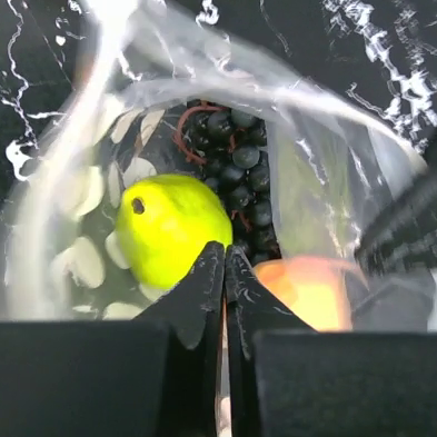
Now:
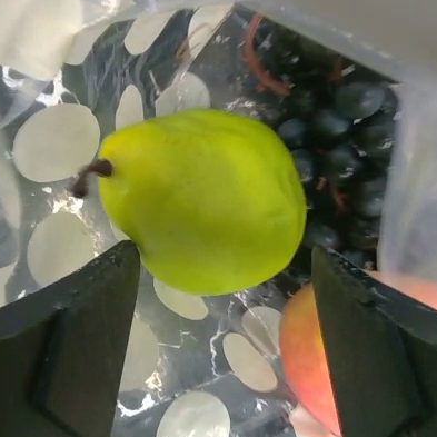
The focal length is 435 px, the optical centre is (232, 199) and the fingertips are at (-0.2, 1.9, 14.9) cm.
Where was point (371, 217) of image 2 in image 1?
[265, 226]
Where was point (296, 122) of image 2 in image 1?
[212, 179]
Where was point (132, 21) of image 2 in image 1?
[119, 121]
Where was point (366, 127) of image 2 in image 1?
[252, 173]
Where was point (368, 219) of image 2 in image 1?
[264, 228]
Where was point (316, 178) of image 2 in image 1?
[229, 211]
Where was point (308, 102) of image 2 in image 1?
[217, 166]
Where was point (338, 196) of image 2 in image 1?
[245, 221]
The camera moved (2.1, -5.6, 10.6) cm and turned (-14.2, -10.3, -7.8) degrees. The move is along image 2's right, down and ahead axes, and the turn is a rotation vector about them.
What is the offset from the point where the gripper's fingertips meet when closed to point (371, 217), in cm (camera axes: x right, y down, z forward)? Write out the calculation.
Match in image 1: (265, 226)
Lens distortion: small
Without the rotation = (265, 226) rotated by (14.2, 10.3, 7.8) degrees = (350, 126)
Disparity in y = 126 − 217 = -91 px
Pixels from centre = 126 − 199 = -73 px
Depth = (focal length × move down − pixels from centre × move ahead) ÷ disparity = (435 × (-5.6) − (-73) × 10.6) ÷ (-91) = (-2436 − (-773.8)) ÷ (-91) = -1662.2 ÷ (-91) = 18.3 cm
Right of the camera = (x − centre x) × depth ÷ focal length = (371 − 232) × 18.3 ÷ 435 = 5.8 cm
Down from the camera = (y − centre y) × depth ÷ focal length = (217 − 199) × 18.3 ÷ 435 = 0.8 cm
From the fingertips = (right, down, depth) − fingertips = (5.8, 0.8, 18.3) − (-0.2, 1.9, 14.9) = (6.0, -1.1, 3.4) cm
Between the fingers? no
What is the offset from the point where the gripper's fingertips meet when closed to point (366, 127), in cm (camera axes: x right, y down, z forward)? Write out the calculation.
Match in image 1: (252, 173)
Lens distortion: small
Without the rotation = (252, 173) rotated by (14.2, 10.3, 7.8) degrees = (346, 68)
Disparity in y = 68 − 127 = -59 px
Pixels from centre = 68 − 199 = -131 px
Depth = (focal length × move down − pixels from centre × move ahead) ÷ disparity = (435 × (-5.6) − (-131) × 10.6) ÷ (-59) = (-2436 − (-1388.6)) ÷ (-59) = -1047.4 ÷ (-59) = 17.8 cm
Right of the camera = (x − centre x) × depth ÷ focal length = (366 − 232) × 17.8 ÷ 435 = 5.5 cm
Down from the camera = (y − centre y) × depth ÷ focal length = (127 − 199) × 17.8 ÷ 435 = -2.9 cm
From the fingertips = (right, down, depth) − fingertips = (5.5, -2.9, 17.8) − (-0.2, 1.9, 14.9) = (5.7, -4.8, 2.9) cm
Between the fingers? no
